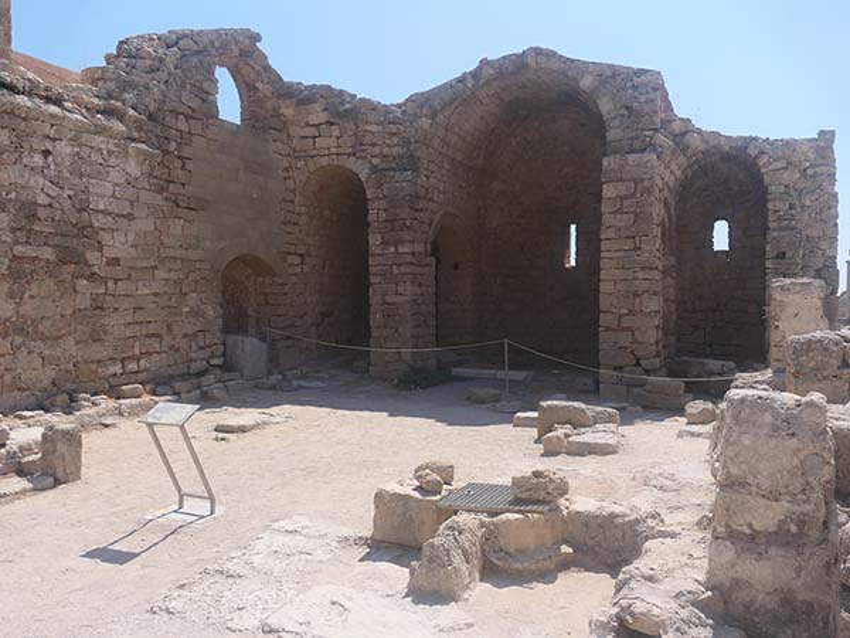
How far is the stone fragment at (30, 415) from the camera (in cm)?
784.2
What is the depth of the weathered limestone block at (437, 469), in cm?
524.8
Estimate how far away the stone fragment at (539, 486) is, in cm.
413.8
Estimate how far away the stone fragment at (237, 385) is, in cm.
1190.1
